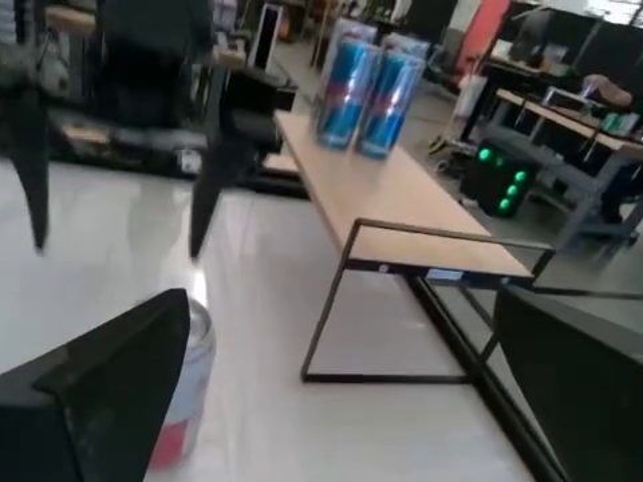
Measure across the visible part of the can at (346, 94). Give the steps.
True size ≈ 5.7 cm
Opposite edges: (325, 87), (366, 101)
Size in pixels = sqrt((366 - 325)^2 + (101 - 87)^2) = 43 px
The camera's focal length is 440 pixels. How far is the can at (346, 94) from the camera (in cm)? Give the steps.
Depth = focal length * true size / size in pixels = 440 * 5.7 / 43 = 58.3 cm
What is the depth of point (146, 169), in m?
0.71
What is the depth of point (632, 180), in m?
3.24
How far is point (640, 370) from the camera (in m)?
0.07
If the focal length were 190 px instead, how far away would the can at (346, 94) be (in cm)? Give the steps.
Depth = focal length * true size / size in pixels = 190 * 5.7 / 43 = 25.2 cm
